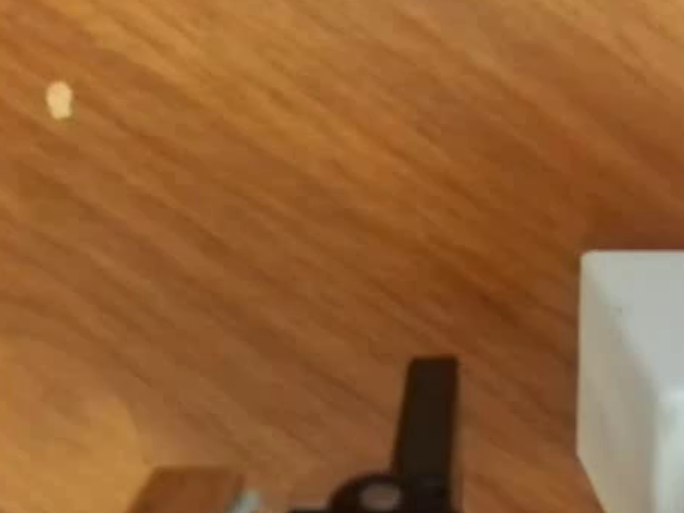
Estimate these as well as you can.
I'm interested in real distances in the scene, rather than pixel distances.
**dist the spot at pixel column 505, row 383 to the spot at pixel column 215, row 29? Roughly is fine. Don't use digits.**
eight centimetres

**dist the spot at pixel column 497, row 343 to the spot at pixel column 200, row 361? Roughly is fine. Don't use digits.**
five centimetres

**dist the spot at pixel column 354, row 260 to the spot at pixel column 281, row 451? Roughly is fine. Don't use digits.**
four centimetres

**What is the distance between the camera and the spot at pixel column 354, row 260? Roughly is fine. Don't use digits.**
nineteen centimetres

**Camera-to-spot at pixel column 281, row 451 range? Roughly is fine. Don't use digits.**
twenty centimetres

